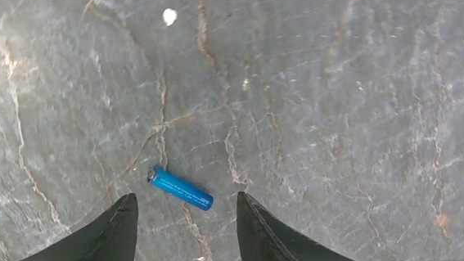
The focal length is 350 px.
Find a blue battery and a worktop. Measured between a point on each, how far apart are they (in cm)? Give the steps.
Blue battery: at (181, 188), depth ≈ 20.3 cm
Worktop: at (368, 109), depth ≈ 22.7 cm
Gap in the image plane ≈ 13.0 cm
Depth gap = 22.7 - 20.3 = 2.4 cm
Total distance = √(gap in the image plane² + depth gap²) = √(13.0² + 2.4²) = 13.2 cm
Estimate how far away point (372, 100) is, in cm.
22.5
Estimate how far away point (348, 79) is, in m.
0.212
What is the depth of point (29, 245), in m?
0.203
